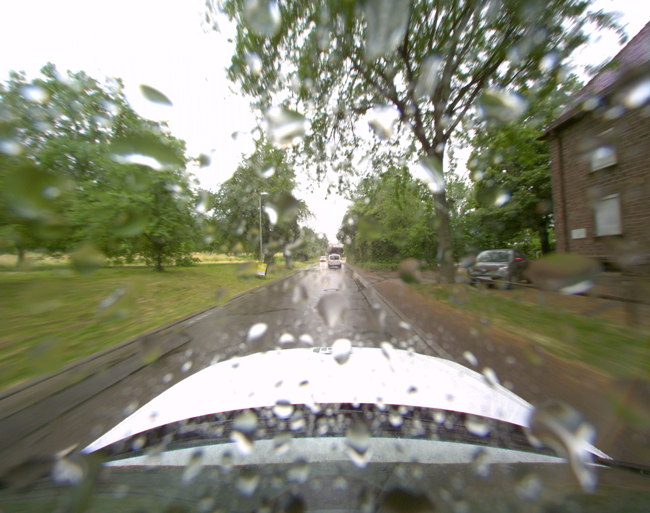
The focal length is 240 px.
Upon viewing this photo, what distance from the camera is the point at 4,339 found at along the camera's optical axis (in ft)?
13.8

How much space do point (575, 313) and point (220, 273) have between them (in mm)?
16079

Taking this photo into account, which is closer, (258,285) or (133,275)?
(133,275)

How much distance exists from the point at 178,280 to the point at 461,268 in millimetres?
11314

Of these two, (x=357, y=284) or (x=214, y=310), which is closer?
(x=214, y=310)

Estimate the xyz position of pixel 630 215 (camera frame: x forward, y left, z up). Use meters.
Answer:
(10.91, -13.49, 1.74)

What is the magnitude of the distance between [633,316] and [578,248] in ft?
37.3

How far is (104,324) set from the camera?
18.2 feet

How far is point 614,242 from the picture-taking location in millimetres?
11557

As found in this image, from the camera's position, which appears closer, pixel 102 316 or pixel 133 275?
pixel 102 316

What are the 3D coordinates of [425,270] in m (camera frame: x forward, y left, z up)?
(19.24, -7.59, -1.23)

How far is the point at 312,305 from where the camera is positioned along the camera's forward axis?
24.1ft

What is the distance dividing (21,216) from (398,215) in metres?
22.0

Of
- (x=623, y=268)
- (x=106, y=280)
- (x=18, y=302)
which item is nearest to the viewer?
(x=18, y=302)

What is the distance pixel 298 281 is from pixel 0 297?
11.1m

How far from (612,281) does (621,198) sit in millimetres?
4465

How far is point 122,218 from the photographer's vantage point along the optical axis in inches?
396

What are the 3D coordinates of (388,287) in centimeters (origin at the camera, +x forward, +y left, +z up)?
(1099, -264, -147)

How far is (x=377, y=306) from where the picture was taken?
7288mm

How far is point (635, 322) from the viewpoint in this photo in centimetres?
457

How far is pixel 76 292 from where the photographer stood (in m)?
6.80

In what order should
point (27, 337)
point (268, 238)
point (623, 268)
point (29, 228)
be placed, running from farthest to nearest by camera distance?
point (268, 238), point (623, 268), point (29, 228), point (27, 337)

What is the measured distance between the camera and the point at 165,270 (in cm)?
1266
